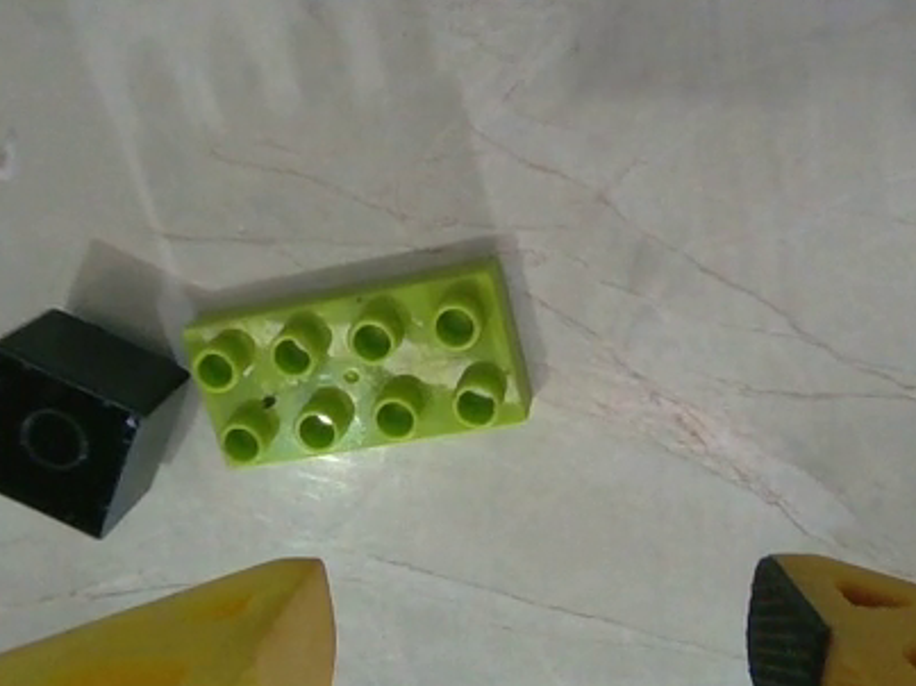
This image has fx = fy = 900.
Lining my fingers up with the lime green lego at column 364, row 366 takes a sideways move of 33 millimetres left.
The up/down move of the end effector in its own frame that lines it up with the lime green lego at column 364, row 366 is 20 millimetres down.
